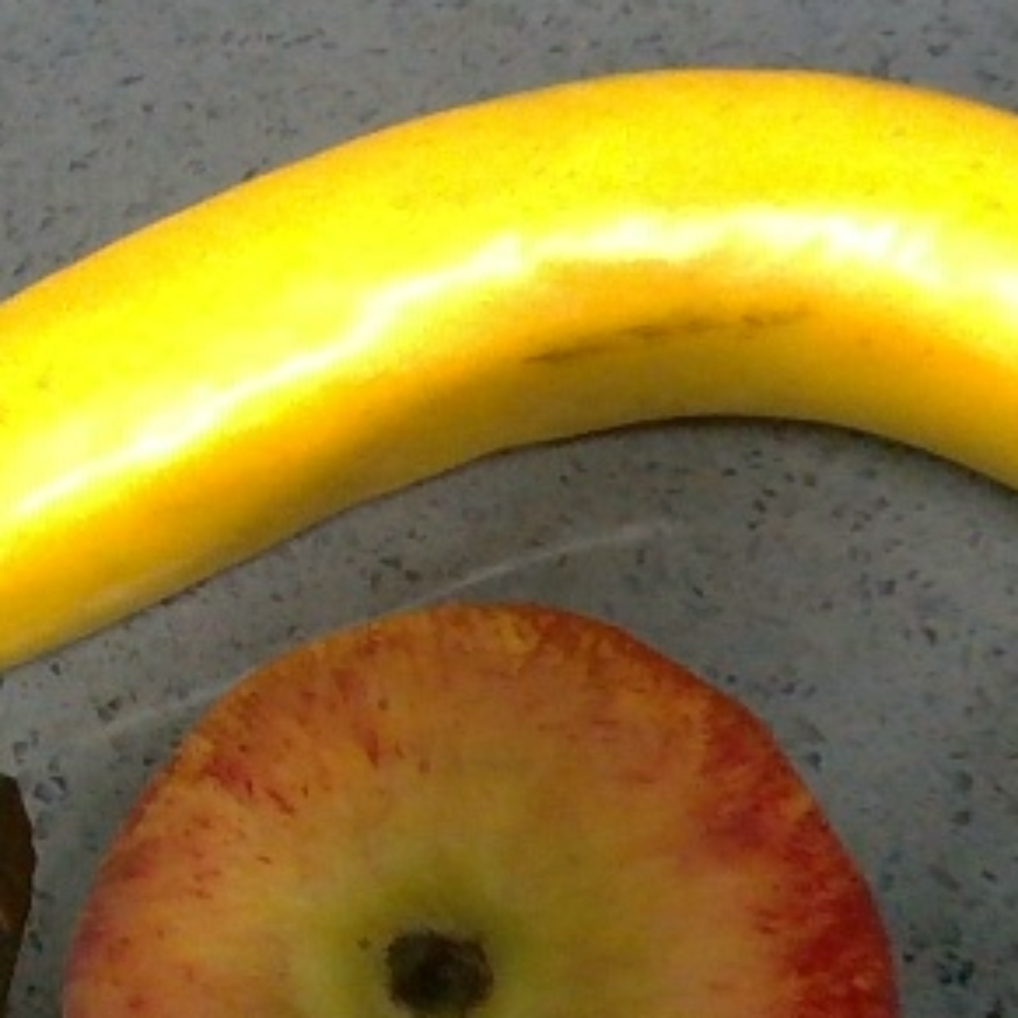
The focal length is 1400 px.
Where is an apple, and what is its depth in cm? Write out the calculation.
Position in the image: (477, 991)
Endpoints: (68, 963), (890, 963)
Apparent size = 890 - 68 = 822 px
True size ≈ 6.0 cm
Depth = focal length * true size / apparent size = 1400 * 6.0 / 822 = 10.2 cm
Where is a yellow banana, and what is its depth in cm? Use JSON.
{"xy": [904, 264], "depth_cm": 14.6}
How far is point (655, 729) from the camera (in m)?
0.105
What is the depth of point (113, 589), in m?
0.158
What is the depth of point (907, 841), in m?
0.155
